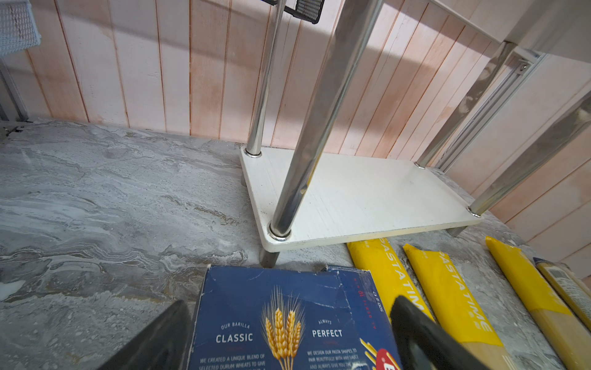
how should the end effector move to reach the Barilla box at <274, 320>, relative to itself
(Unit: mm) A rough figure will do.
=> 14 mm left, then 81 mm down, then 45 mm forward
